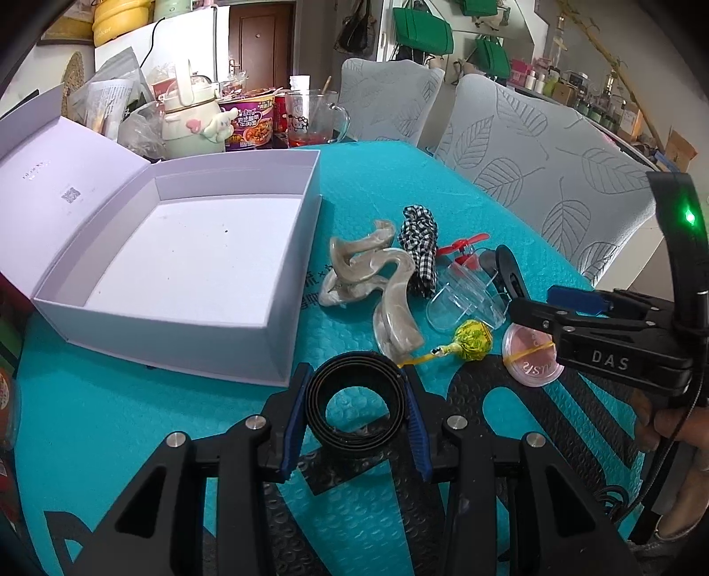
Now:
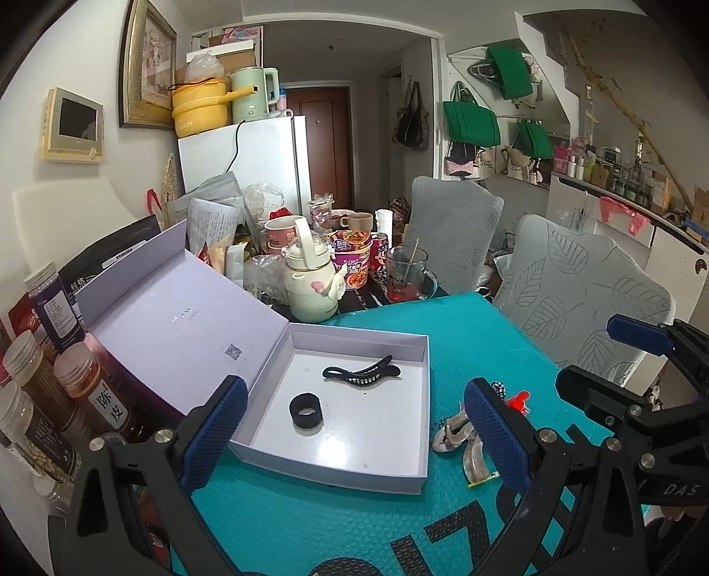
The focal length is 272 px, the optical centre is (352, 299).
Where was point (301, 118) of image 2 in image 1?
[227, 12]
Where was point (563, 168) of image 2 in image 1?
[520, 81]
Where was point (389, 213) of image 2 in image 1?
[305, 78]
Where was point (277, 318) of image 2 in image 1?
[138, 161]
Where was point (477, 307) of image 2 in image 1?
[401, 150]
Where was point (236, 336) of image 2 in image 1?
[80, 180]
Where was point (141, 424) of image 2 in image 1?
out of view
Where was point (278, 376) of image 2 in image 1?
[129, 229]
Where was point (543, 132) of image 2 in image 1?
[503, 53]
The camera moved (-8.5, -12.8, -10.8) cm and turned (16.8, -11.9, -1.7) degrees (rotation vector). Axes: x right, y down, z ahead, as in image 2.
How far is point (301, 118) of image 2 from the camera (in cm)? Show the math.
In image 1: (227, 12)
Lens distortion: too large to triangulate
Depth by eye ≈ 87.0 cm
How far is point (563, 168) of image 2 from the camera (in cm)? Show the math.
In image 1: (520, 81)
Lens distortion: too large to triangulate
Depth by eye ≈ 114.7 cm
